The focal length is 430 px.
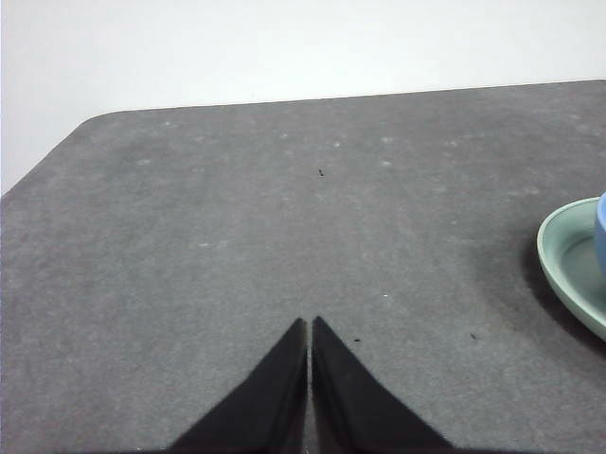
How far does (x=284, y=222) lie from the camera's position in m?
0.391

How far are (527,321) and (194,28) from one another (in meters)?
0.584

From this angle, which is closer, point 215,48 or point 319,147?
point 319,147

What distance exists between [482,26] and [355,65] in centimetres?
20.2

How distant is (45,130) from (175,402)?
0.619 m

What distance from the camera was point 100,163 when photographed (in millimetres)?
518

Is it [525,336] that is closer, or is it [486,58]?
[525,336]

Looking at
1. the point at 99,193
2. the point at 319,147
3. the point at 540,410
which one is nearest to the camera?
the point at 540,410

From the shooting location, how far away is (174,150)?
542 millimetres

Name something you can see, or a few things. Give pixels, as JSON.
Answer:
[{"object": "bowl", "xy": [601, 228]}]

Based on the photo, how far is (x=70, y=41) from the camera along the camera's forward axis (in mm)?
622

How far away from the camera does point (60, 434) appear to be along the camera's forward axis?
22.4cm

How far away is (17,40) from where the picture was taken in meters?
0.613

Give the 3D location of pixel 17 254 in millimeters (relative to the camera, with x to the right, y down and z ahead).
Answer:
(-246, 23, 363)

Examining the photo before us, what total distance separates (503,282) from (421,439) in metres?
0.272

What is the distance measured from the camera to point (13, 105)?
2.168 feet

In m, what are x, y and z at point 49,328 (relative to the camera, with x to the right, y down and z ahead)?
(-0.174, 0.068, 0.289)

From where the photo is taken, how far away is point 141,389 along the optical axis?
0.247 metres
